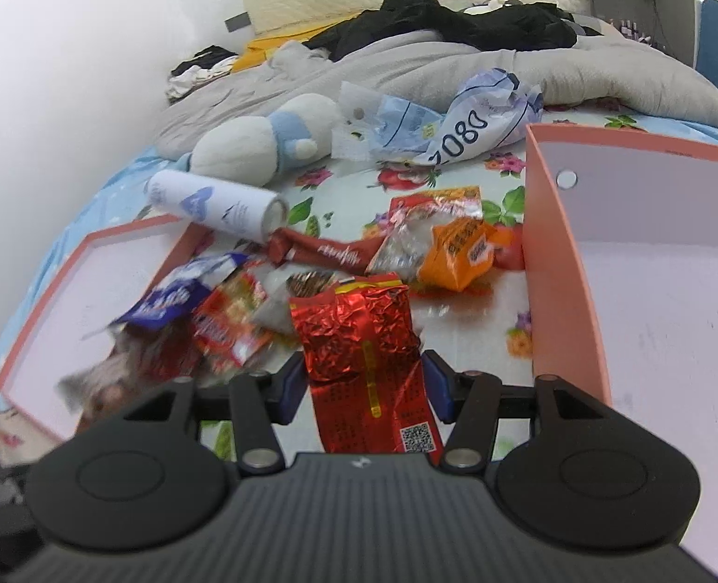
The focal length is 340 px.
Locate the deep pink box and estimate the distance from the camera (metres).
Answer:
(562,277), 0.146 metres

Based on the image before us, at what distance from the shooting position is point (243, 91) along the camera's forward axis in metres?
0.796

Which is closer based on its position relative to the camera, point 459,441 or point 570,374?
point 459,441

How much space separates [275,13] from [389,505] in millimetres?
2059

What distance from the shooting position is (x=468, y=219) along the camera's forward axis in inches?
10.94

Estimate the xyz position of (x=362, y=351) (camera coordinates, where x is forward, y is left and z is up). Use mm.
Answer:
(128, -1, -23)

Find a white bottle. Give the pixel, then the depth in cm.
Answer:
(218, 203), 35.1 cm

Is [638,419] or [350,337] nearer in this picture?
[350,337]

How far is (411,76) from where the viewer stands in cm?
47.0

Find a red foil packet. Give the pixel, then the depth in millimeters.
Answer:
(358, 324), 128 millimeters

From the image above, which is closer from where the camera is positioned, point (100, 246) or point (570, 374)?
point (570, 374)

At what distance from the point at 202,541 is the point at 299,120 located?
1.547ft

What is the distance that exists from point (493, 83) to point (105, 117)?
1640 millimetres

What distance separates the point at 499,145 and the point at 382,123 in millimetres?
171

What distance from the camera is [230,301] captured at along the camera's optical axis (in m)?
0.290

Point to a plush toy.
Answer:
[260, 138]

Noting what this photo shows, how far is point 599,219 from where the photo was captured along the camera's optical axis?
0.254 metres

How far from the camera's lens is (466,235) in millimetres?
259

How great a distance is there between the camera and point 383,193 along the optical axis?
39.5 centimetres

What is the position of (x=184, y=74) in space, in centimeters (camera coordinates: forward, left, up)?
(139.4, 94.7, 114.9)

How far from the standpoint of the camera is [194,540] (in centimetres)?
3.5
